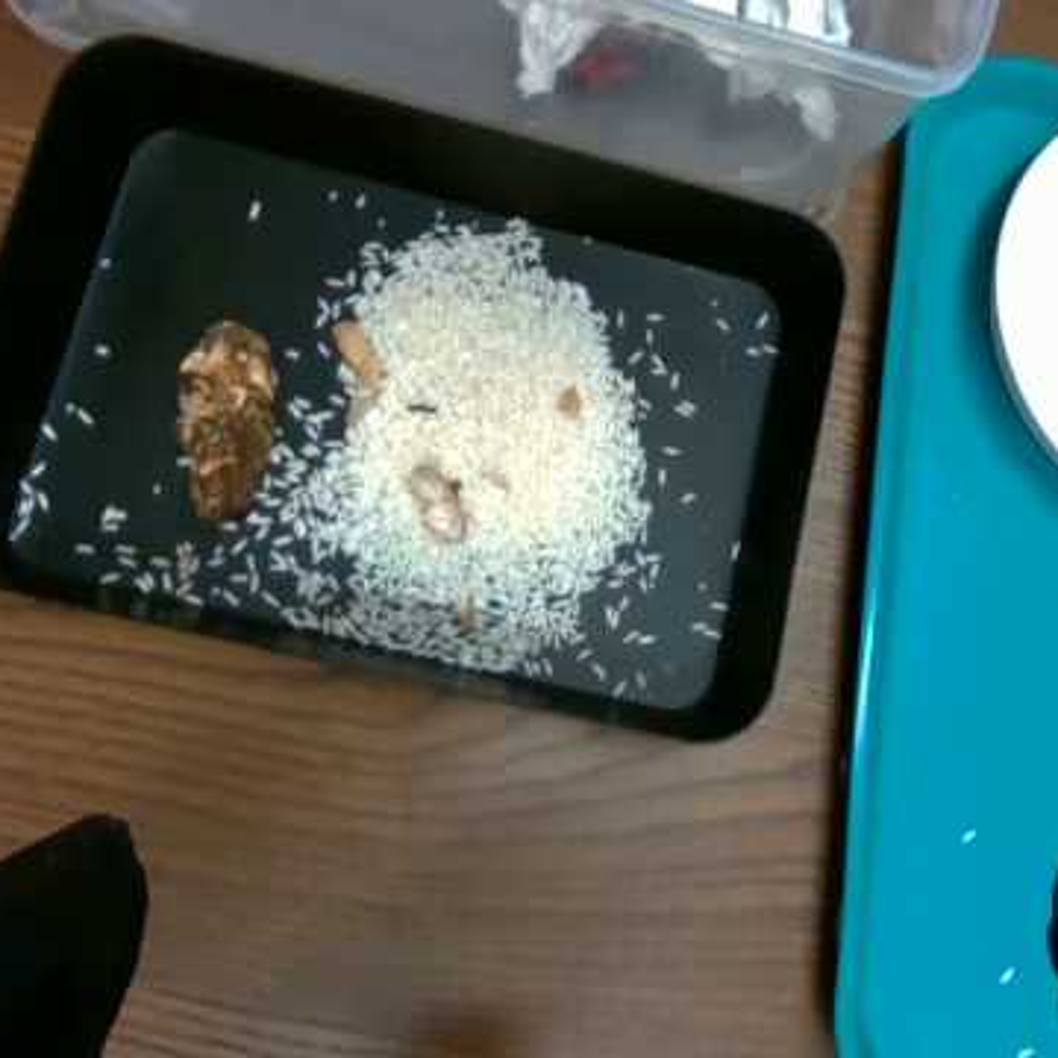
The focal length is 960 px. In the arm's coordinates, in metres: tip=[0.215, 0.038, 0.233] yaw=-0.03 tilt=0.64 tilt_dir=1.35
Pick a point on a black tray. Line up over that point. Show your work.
Black tray: pixel (183, 133)
Spot straight below the gripper: (504, 745)
Error right in the picture ≈ -0.122 m
Error up in the picture ≈ 0.217 m
Picture right, in the arm's axes = (cos(yaw), sin(yaw)) = (cos(-0.03), sin(-0.03)) = (1.000, -0.030)
Picture up, in the arm's axes = (-sin(yaw), cos(yaw)) = (0.030, 1.000)
Move = error right × picture right + error up × picture up = -0.122 × (1.000, -0.030) + 0.217 × (0.030, 1.000) = (-0.115, 0.221) m
Target = tip + move = (0.215, 0.038) + (-0.115, 0.221) = (0.100, 0.259) m
Length of the move = √((-0.115)² + 0.221²) = 0.249 m
Lined up to begin with (within 0.02 m)? 0.249 ≥ 0.02, so no
